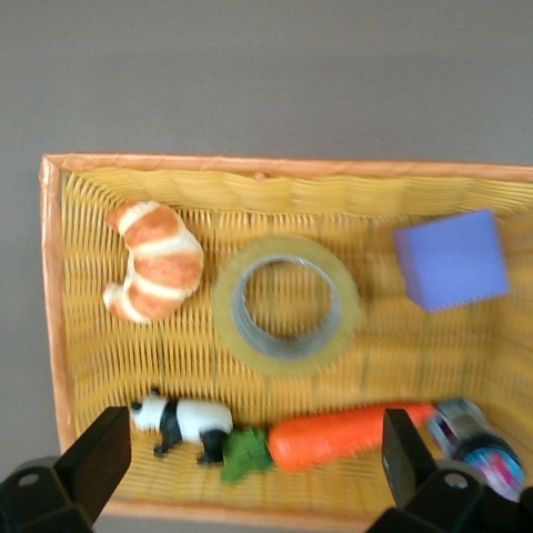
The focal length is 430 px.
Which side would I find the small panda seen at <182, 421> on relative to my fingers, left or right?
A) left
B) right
A) left

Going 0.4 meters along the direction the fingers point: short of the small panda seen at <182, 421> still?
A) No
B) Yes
A) No

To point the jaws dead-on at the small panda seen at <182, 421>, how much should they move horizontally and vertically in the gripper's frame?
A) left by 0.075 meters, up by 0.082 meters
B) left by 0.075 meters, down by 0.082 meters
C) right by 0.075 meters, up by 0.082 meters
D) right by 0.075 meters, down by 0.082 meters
B) left by 0.075 meters, down by 0.082 meters

